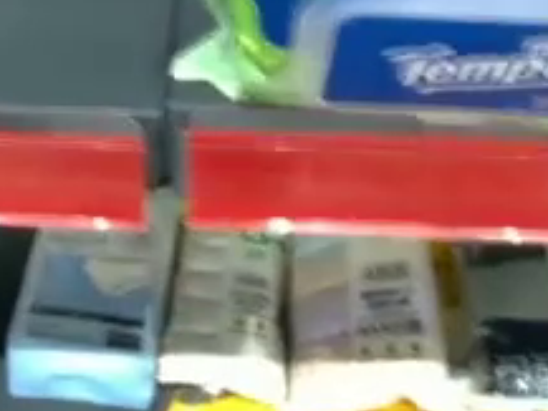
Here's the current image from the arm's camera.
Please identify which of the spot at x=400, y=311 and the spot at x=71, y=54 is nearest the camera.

spot at x=71, y=54

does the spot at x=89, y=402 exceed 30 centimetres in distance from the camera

yep

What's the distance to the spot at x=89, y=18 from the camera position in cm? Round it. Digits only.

33

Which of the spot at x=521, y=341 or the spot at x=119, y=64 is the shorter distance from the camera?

spot at x=119, y=64

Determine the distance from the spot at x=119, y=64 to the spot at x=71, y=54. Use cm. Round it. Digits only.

2

